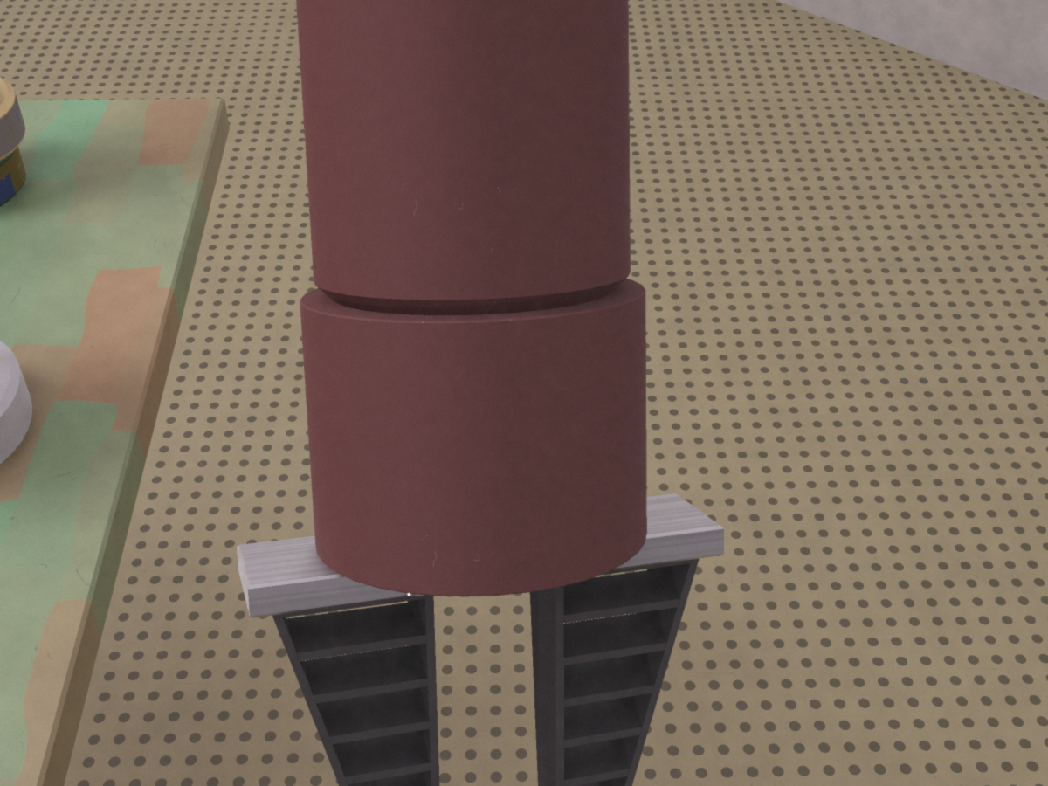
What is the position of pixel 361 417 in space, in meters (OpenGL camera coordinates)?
(-0.027, -0.004, -0.218)

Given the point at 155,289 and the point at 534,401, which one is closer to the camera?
the point at 534,401

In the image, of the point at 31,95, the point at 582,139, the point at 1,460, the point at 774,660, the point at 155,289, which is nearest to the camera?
the point at 582,139

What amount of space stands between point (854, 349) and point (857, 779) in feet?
2.457

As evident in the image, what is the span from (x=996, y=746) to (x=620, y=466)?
1.487m

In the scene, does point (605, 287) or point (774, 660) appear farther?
point (774, 660)

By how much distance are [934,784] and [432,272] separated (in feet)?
4.827

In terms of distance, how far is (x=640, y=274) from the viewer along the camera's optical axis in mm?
2190

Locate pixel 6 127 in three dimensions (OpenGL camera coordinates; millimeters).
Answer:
(-344, 177, -882)

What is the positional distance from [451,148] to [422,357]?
0.108 feet

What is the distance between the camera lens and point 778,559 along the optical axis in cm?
175.6

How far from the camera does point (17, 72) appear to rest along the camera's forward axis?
2.655m

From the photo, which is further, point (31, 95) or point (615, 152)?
point (31, 95)

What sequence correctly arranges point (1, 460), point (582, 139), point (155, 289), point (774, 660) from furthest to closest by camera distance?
point (774, 660)
point (155, 289)
point (1, 460)
point (582, 139)

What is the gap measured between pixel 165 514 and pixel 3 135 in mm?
1001

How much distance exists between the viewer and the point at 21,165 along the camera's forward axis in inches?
36.34

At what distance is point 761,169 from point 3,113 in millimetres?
1730

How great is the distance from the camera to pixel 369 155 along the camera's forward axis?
0.209 metres

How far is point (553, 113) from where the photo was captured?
20.8 cm

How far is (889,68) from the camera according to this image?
8.743ft

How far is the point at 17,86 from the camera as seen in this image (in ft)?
8.593

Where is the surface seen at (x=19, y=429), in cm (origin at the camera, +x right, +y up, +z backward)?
(-28.2, -2.0, -74.2)

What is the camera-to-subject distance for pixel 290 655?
0.234m
